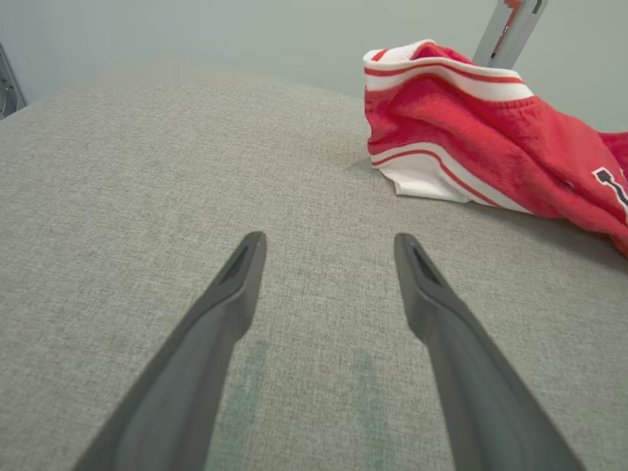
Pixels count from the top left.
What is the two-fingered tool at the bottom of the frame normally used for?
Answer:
It's a gripper, used for grasping and holding objects.
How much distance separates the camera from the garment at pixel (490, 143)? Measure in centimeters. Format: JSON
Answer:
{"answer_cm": 19.5}
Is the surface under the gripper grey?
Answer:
Yes, it's covered in a grey, fabric-like material.
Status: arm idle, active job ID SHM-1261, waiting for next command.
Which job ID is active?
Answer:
SHM-1261
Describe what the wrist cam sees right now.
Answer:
Two dark gripper fingers are open over a mostly empty grey textured surface. A crumpled red cloth item with white bands lies at the upper right, running out of frame. Part of a light-coloured piece of hardware shows at the top right edge, behind the cloth.
